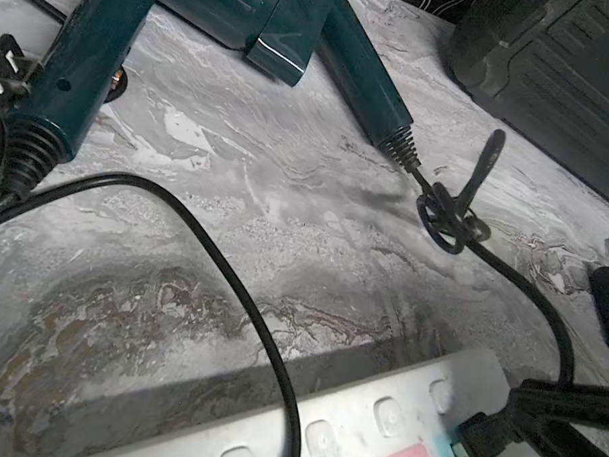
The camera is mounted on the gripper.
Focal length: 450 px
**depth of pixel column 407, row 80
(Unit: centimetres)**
around 44.7 centimetres

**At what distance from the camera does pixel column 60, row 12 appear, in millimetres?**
around 243 millimetres

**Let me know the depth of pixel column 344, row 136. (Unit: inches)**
around 13.8 inches

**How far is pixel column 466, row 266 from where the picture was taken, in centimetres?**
around 36.6 centimetres

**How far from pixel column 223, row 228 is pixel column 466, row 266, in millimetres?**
around 206 millimetres

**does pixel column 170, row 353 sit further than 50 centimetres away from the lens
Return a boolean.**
false

